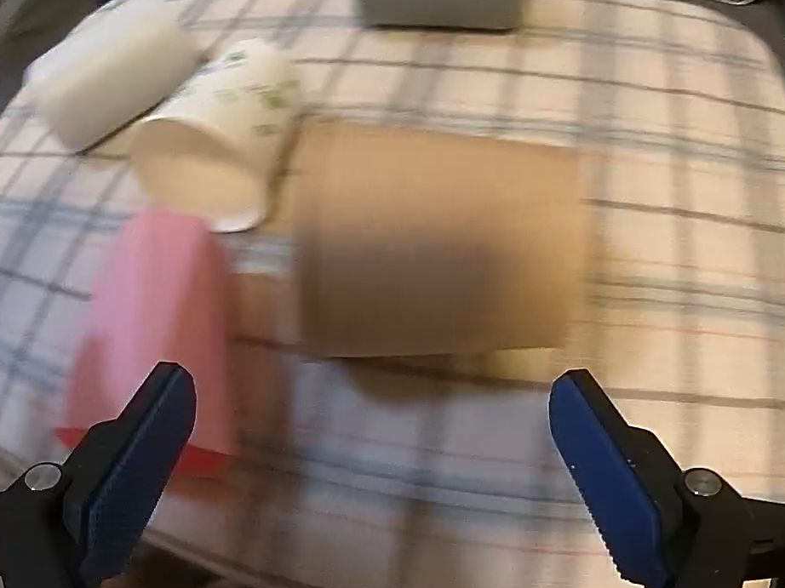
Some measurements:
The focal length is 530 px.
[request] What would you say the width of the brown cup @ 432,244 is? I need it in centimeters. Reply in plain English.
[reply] The width of the brown cup @ 432,244 is 8.8 cm.
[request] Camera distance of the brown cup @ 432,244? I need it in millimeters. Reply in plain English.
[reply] The brown cup @ 432,244 appears at a camera distance of 148 mm.
